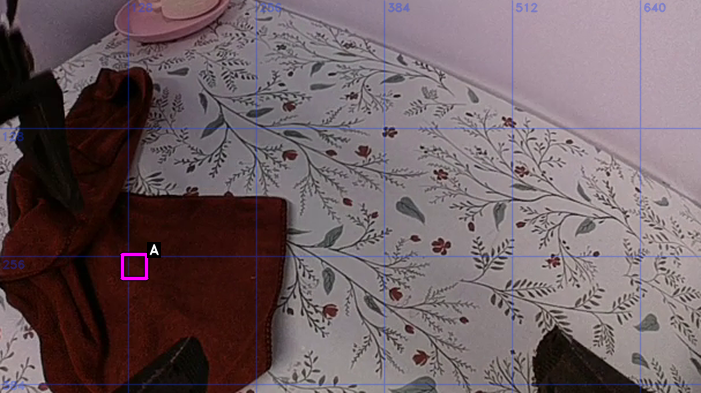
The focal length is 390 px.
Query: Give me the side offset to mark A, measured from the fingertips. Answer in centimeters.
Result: left by 19.9
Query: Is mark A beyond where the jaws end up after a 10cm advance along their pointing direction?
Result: Yep.
